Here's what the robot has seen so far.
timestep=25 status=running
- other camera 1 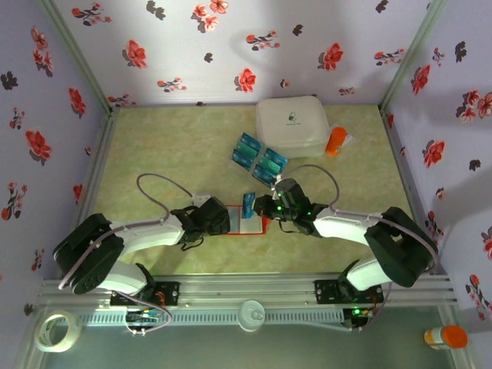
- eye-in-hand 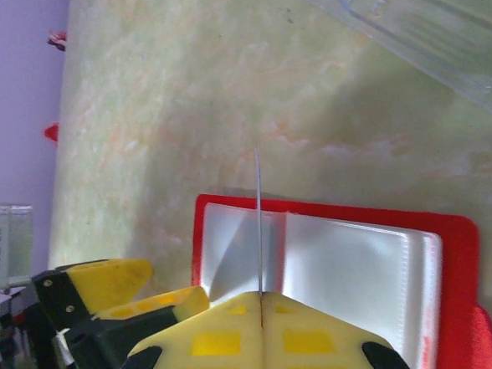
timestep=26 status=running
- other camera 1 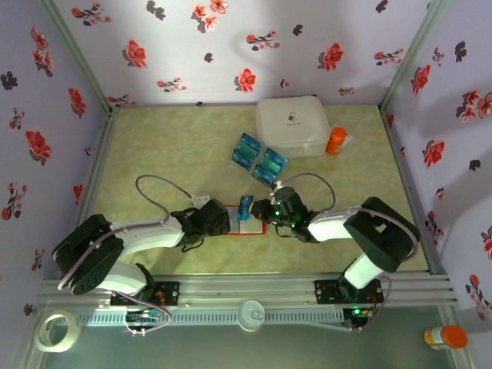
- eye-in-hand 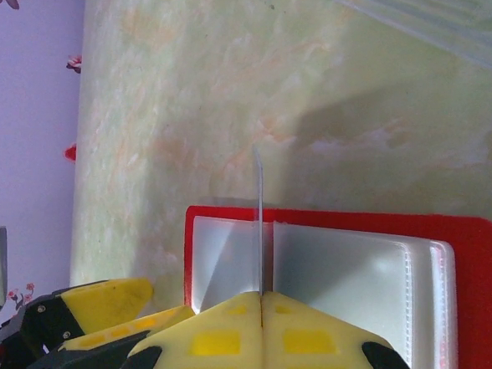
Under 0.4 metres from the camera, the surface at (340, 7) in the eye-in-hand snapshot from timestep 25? yes
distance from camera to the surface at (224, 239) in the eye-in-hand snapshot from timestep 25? 0.209 metres
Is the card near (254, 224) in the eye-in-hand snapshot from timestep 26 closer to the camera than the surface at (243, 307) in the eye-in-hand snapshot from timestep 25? no
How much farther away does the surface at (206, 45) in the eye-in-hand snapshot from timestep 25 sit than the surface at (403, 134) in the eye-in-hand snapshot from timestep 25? 0.109 metres
